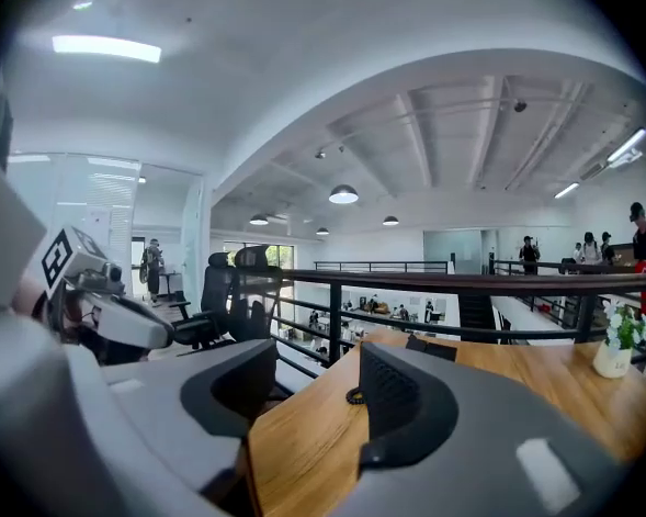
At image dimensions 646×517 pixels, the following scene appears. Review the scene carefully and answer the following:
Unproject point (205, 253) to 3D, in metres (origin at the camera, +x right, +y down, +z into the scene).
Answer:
(-1.661, -0.086, 2.044)

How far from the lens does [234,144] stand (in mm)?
1879

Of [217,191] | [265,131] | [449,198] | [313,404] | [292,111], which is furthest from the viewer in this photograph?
[449,198]

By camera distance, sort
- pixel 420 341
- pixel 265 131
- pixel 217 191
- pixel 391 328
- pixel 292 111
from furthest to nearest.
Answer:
pixel 217 191
pixel 265 131
pixel 292 111
pixel 391 328
pixel 420 341

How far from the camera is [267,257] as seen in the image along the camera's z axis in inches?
39.05

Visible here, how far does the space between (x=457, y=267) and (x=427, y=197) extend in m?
2.817

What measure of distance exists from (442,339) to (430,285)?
222 millimetres

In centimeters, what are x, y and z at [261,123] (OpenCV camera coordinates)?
(-64.0, -144.9, 142.6)

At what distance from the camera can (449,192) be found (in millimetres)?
5001

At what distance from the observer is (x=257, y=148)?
141.2 centimetres

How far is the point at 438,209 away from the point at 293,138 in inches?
239.10

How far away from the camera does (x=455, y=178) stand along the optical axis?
172.20 inches

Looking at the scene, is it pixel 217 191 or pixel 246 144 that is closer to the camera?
pixel 246 144

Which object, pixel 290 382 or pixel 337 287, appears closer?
pixel 337 287

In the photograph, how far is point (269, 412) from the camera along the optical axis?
25.3 cm

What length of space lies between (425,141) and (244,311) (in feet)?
15.672

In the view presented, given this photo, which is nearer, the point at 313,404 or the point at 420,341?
the point at 313,404

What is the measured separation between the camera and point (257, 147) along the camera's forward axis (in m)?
1.414

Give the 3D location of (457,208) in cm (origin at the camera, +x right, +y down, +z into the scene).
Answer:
(482.4, -181.9, 491.6)

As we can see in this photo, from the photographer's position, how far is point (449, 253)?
537.4 cm

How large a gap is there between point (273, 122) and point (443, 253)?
659.6 cm

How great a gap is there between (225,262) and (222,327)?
25.08 inches

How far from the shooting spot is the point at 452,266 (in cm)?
487.3
